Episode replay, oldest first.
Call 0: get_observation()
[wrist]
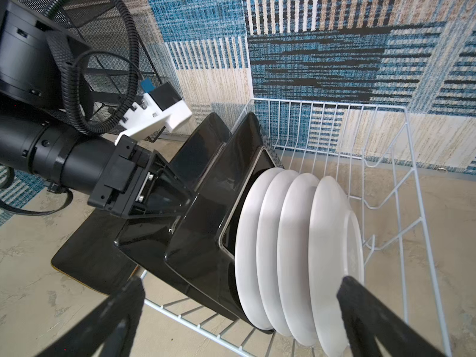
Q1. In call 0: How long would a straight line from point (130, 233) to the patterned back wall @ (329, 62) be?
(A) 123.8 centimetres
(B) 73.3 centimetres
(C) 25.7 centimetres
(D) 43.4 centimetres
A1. (D)

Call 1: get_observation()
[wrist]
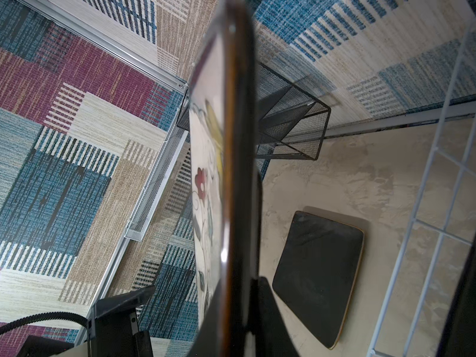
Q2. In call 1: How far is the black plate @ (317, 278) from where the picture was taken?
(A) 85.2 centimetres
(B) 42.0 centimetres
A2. (B)

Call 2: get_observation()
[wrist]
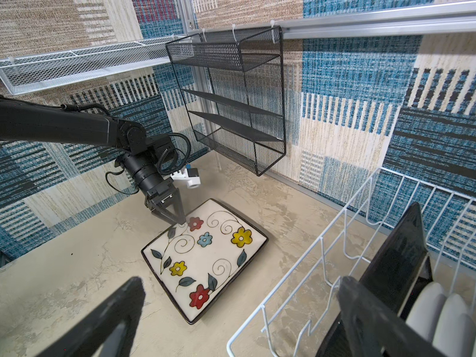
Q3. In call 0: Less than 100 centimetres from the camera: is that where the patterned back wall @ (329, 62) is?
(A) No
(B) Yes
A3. (B)

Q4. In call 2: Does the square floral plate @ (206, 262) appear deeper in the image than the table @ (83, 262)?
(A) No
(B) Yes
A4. (A)

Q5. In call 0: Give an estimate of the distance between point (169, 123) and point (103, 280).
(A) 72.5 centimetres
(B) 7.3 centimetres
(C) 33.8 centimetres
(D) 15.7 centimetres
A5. (C)

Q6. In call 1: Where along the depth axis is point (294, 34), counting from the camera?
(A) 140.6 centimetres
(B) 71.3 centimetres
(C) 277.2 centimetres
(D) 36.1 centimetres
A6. (D)

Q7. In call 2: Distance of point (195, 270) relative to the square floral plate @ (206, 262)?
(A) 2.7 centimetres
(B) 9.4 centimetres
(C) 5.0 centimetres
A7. (A)

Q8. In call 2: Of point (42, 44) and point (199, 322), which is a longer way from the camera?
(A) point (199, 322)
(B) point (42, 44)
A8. (B)

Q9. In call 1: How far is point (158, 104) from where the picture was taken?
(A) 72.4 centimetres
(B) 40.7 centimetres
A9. (A)

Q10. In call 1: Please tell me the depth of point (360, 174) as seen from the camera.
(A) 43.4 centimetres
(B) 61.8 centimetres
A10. (A)

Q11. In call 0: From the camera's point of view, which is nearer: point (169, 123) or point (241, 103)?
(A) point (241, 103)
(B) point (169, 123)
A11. (B)

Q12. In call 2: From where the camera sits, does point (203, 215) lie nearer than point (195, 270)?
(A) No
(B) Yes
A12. (A)

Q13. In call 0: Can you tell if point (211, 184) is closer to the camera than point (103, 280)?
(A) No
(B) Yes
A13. (B)

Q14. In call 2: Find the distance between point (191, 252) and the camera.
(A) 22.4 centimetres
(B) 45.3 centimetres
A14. (B)

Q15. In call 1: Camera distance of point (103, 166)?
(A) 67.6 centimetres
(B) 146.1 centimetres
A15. (A)

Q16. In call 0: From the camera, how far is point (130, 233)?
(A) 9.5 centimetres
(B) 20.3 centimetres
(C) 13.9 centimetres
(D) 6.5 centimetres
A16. (B)

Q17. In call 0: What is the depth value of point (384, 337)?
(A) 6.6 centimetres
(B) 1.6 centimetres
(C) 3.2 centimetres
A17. (A)

